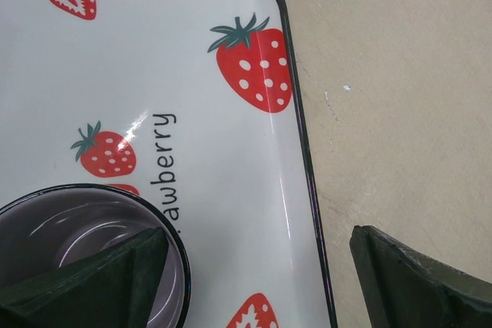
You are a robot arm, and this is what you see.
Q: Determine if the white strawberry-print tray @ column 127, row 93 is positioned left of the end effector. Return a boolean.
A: true
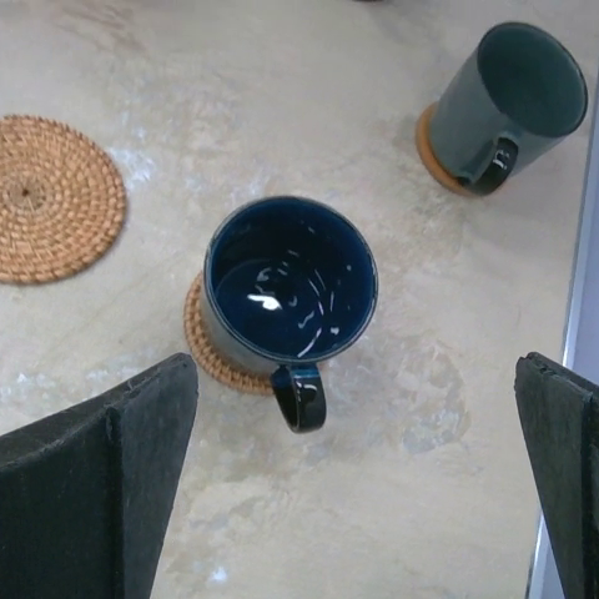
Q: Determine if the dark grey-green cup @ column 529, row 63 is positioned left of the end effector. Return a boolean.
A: false
